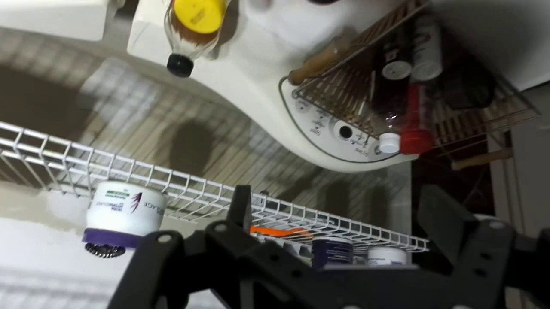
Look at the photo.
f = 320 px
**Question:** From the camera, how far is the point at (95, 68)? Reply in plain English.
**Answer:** Around 70.2cm.

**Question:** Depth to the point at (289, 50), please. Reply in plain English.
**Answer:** That's 57.4cm.

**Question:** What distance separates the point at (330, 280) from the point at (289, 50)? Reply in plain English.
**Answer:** The distance is about 54.3cm.

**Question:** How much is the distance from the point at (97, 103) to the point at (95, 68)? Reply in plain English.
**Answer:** 8.0cm or so.

